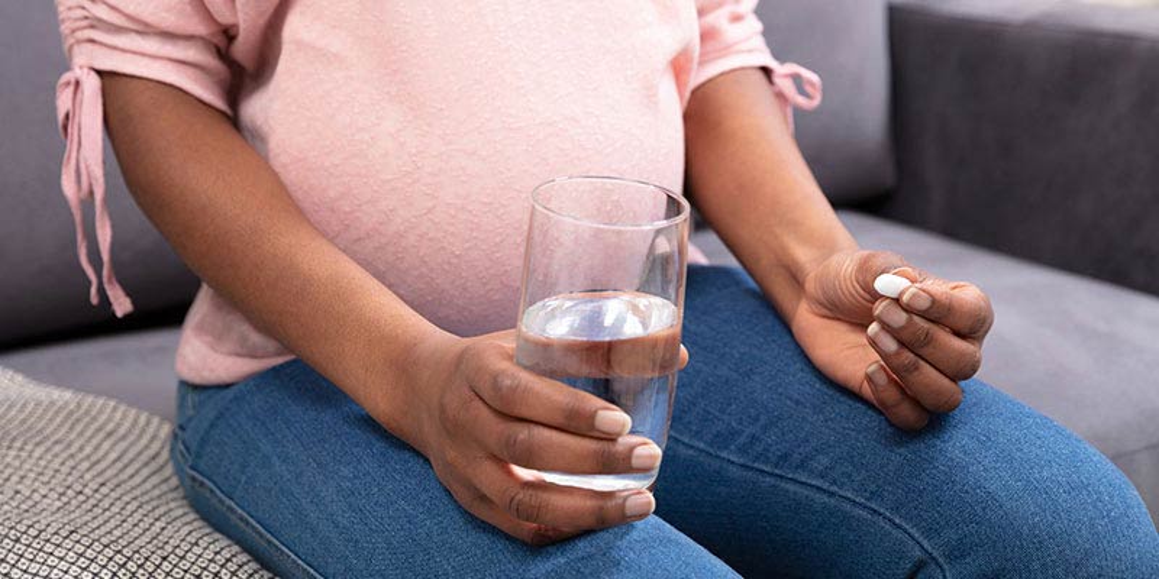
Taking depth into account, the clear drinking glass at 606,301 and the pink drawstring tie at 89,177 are 0.394 meters apart.
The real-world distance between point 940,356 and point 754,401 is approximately 0.138 meters.
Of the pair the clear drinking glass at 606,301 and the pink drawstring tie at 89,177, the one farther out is the pink drawstring tie.
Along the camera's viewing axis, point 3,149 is 1.466 meters out.
